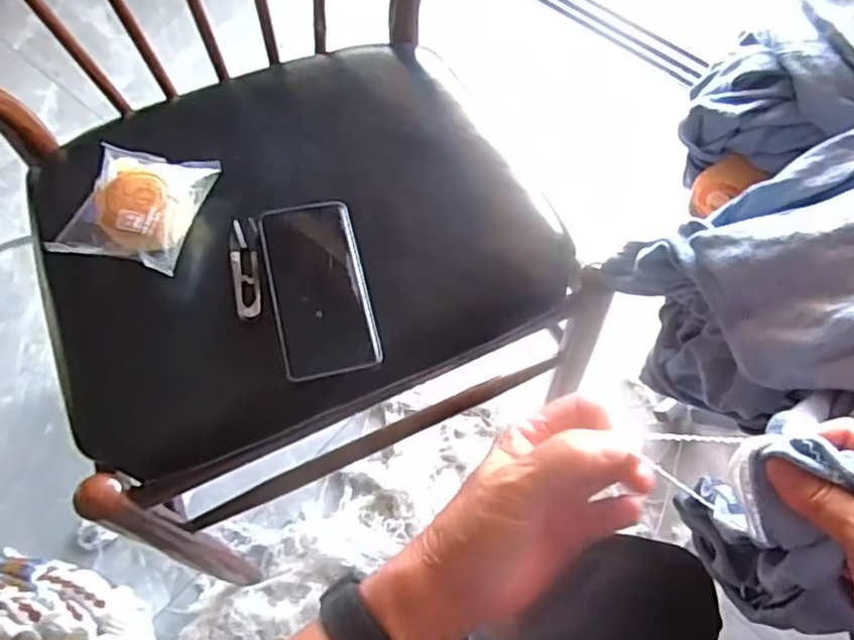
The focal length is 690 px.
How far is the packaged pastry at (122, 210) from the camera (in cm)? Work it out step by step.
Opposite edges: (46, 248), (220, 166)
True size across the view ≈ 16.4 cm
Size in pixels = √((220 − 46)² + (248 − 166)²) = 192 px
Distance from the camera = focal length × true size / size in pixels = 690 × 16.4 / 192 = 58.9 cm
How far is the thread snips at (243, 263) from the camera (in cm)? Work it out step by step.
Opposite edges: (240, 220), (249, 321)
True size across the view ≈ 8.7 cm
Size in pixels = √((249 − 240)² + (321 − 220)²) = 101 px
Distance from the camera = focal length × true size / size in pixels = 690 × 8.7 / 101 = 59.4 cm
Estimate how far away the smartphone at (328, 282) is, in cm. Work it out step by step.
Opposite edges: (303, 205), (337, 375)
True size across the view ≈ 14.7 cm
Size in pixels = √((337 − 303)² + (375 − 205)²) = 173 px
Distance from the camera = focal length × true size / size in pixels = 690 × 14.7 / 173 = 58.6 cm
